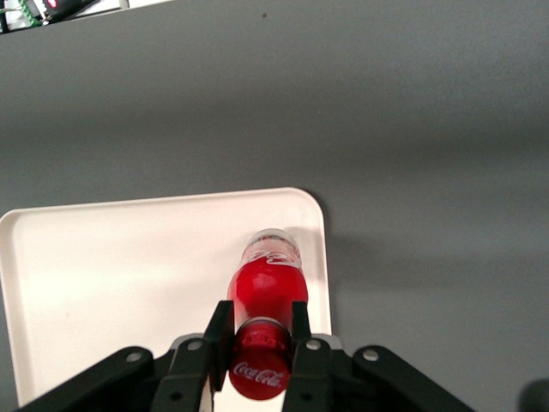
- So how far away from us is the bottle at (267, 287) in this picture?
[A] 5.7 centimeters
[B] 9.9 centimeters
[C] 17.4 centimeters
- [C] 17.4 centimeters
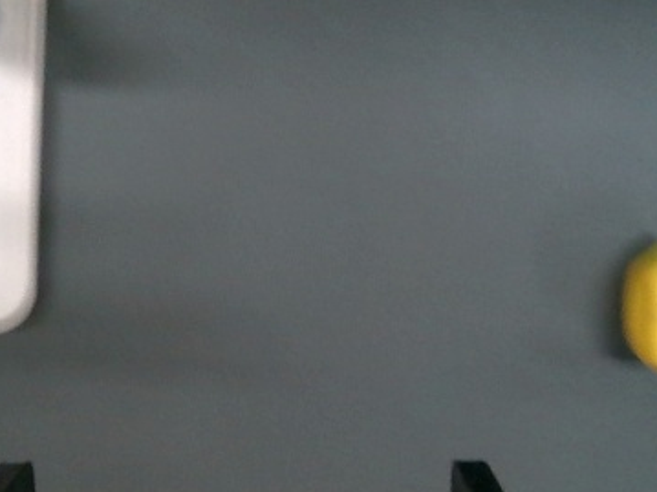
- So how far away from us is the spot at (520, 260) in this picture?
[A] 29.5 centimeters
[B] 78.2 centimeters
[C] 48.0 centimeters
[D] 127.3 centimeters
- [C] 48.0 centimeters
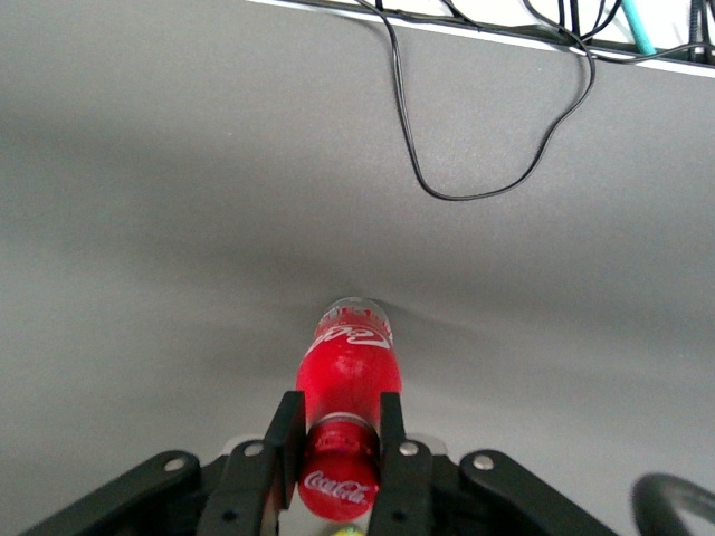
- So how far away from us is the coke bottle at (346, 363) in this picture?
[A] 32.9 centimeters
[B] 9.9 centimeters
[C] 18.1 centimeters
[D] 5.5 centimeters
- [C] 18.1 centimeters
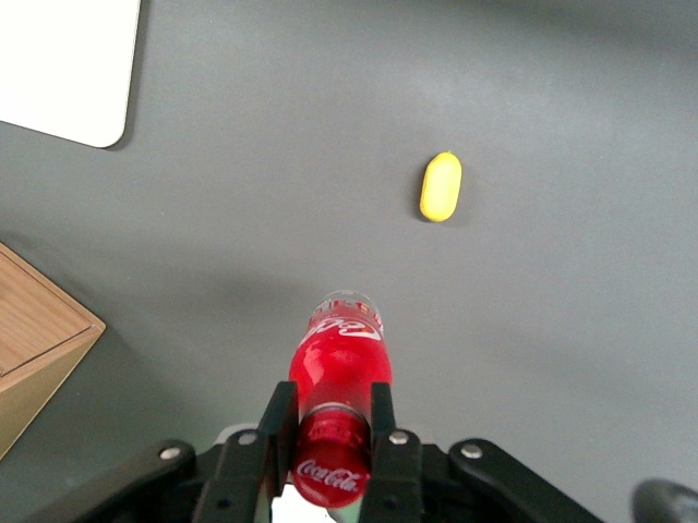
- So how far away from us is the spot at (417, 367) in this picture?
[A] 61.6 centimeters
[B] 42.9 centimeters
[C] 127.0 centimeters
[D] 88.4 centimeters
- [A] 61.6 centimeters
